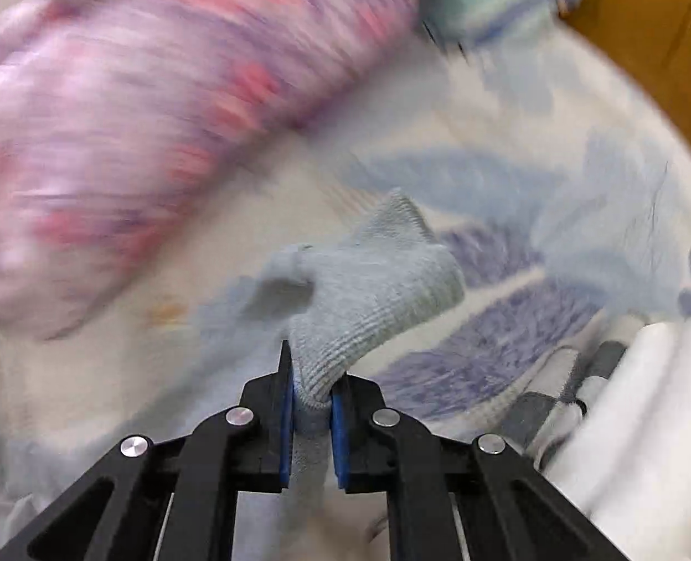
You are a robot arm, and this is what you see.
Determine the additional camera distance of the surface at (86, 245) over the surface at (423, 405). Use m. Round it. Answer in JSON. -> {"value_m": 0.09}
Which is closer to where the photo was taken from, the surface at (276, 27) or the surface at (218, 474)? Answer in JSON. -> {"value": "surface at (218, 474)"}
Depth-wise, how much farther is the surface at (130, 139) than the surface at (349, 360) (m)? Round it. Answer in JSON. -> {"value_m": 0.23}
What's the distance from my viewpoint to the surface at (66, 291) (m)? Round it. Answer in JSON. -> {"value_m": 0.34}
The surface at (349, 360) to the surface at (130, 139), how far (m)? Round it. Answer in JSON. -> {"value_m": 0.41}
